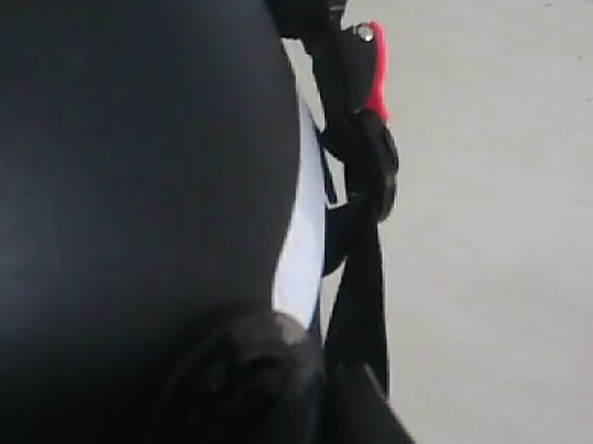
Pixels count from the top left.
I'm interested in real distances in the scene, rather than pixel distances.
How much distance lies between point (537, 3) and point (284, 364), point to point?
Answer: Approximately 53.7 centimeters.
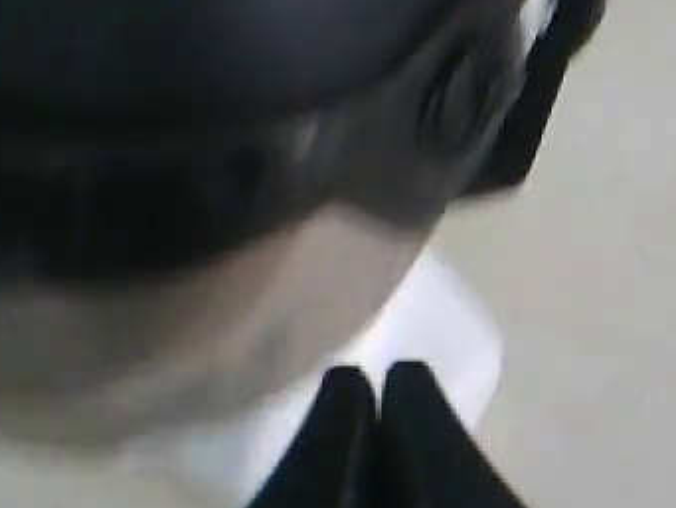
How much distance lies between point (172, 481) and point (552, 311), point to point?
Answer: Approximately 21.6 centimeters.
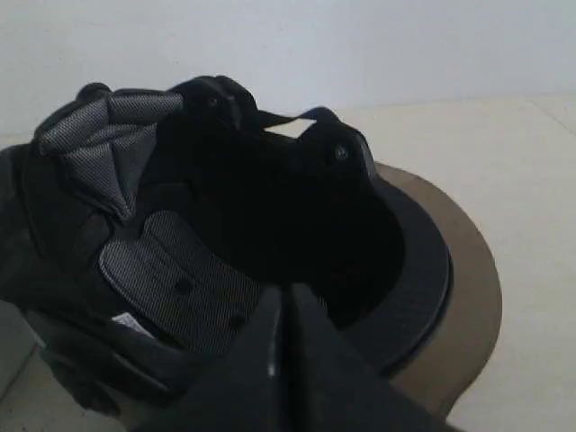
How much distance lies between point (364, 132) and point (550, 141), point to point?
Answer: Approximately 23.0 centimeters.
